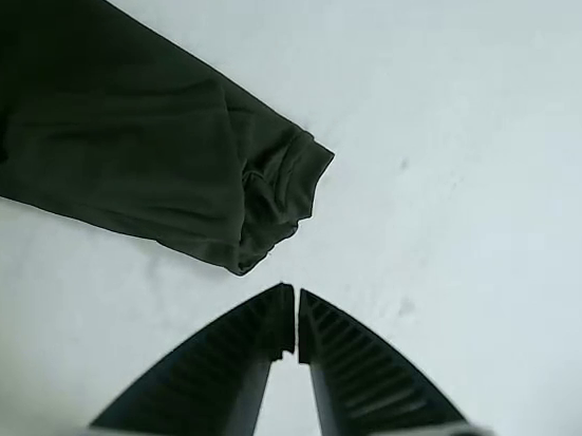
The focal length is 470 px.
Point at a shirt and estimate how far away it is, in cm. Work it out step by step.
Location: (109, 137)
Endpoints: (100, 226), (162, 37)
Size in pixels = sqrt((162 - 100)^2 + (226 - 37)^2) = 199 px
Real size: about 12.2 cm
Depth = focal length * real size / size in pixels = 470 * 12.2 / 199 = 28.8 cm
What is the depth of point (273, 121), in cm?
30.7
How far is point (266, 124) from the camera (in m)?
0.306
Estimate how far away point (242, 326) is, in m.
0.116
